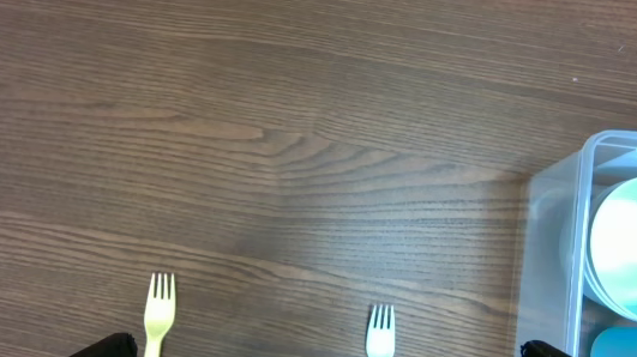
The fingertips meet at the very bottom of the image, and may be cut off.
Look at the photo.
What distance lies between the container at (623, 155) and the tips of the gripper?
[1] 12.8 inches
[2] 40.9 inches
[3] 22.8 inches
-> [1]
